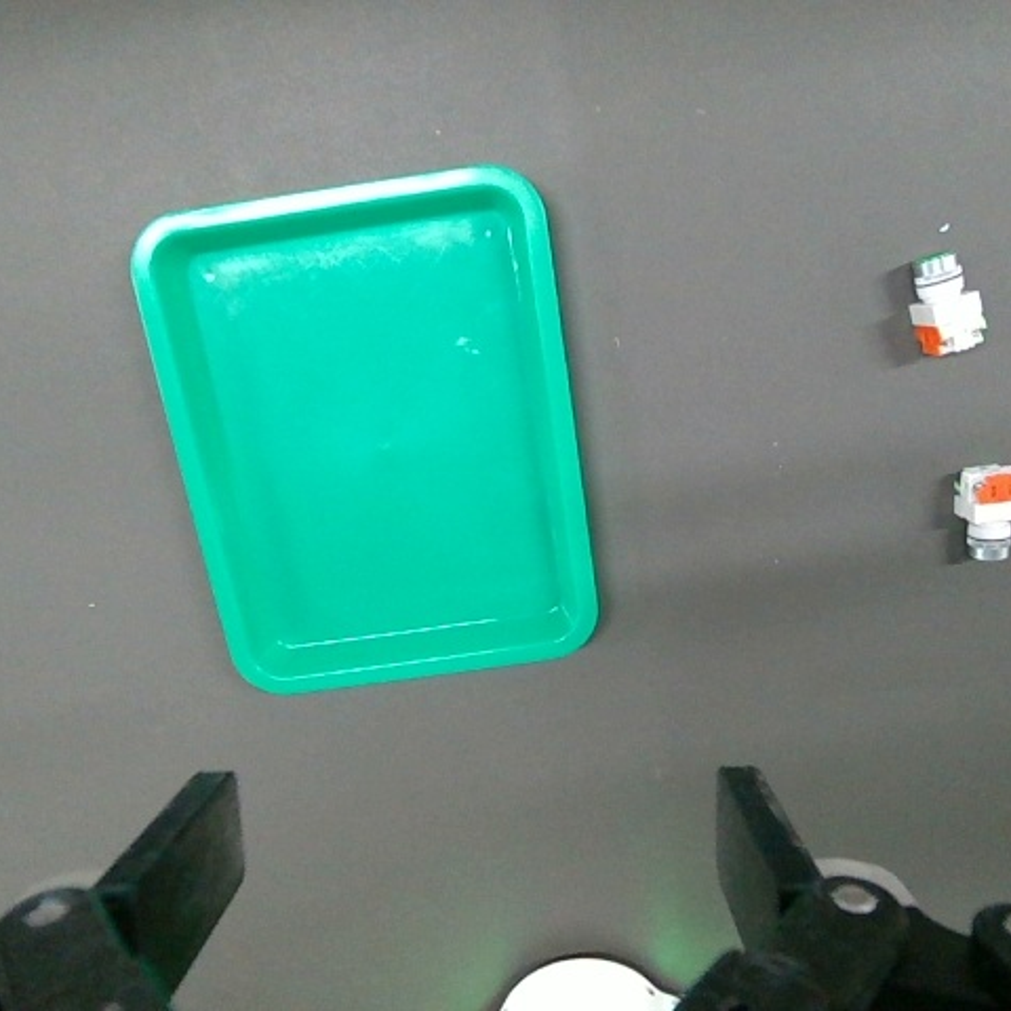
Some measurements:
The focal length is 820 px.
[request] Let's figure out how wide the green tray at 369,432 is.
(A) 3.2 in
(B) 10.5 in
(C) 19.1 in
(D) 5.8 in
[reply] (B)
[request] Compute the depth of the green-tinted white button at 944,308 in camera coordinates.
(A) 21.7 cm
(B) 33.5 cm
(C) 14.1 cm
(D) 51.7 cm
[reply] (D)
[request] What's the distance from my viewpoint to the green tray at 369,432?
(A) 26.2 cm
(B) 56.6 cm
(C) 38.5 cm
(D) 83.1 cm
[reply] (B)
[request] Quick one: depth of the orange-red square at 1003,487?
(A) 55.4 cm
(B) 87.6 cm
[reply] (A)
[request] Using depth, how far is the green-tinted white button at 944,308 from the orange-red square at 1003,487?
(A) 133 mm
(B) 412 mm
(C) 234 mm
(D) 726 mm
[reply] (A)
